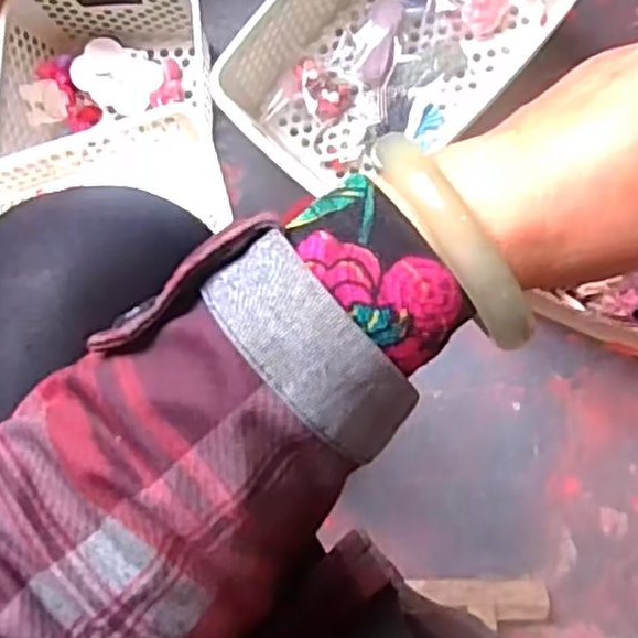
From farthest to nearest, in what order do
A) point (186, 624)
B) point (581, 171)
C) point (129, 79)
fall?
point (129, 79) > point (186, 624) > point (581, 171)

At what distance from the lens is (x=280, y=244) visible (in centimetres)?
22.6

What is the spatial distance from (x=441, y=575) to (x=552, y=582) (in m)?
0.098

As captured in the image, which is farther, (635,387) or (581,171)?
(635,387)

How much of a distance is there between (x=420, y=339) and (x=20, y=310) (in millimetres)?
150

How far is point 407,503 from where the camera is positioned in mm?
728

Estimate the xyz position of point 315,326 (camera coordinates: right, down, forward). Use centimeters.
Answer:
(-0.1, 0.2, 21.4)

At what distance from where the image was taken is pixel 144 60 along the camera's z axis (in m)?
0.770

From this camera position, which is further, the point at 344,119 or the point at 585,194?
the point at 344,119

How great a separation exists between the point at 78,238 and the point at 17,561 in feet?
0.389

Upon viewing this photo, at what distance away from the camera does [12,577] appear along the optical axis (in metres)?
0.227

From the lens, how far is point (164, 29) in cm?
76.6

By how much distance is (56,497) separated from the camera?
233mm

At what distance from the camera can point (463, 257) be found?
0.696 ft

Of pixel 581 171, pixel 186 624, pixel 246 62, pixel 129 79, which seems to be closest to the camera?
pixel 581 171

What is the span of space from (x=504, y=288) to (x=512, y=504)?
54.6 cm

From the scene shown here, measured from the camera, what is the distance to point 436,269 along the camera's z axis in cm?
21.2

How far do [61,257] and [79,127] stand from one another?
0.535 m

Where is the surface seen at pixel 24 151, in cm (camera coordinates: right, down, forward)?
(-27.9, -16.0, 73.2)

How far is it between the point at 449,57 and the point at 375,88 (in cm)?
7.8

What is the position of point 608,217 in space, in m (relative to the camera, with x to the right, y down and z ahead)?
(0.077, -0.027, 0.208)

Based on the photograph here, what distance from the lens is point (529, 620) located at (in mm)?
702

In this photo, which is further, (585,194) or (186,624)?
(186,624)
